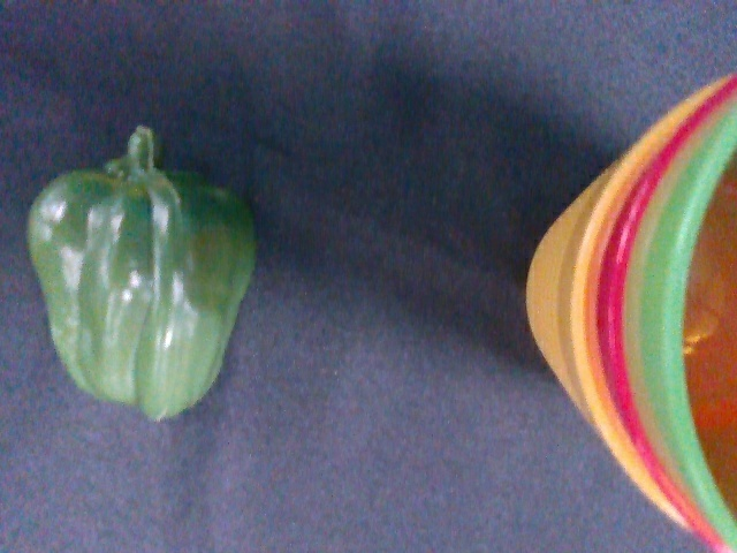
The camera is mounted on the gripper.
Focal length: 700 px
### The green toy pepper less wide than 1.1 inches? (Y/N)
N

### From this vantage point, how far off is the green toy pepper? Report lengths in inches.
5.9 inches

